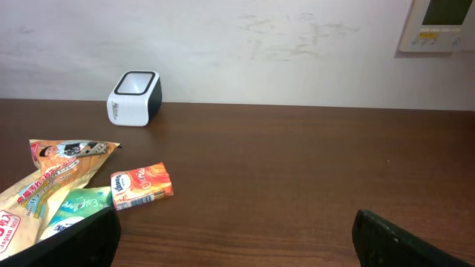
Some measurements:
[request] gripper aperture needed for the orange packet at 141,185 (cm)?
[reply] 4.8 centimetres
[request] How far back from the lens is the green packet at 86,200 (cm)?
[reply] 29.1 centimetres
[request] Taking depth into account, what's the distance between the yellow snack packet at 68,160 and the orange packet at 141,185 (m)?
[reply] 0.105 metres
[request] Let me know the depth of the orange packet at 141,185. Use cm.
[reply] 32.0 centimetres
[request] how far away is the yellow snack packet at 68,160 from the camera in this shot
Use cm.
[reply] 32.3 centimetres
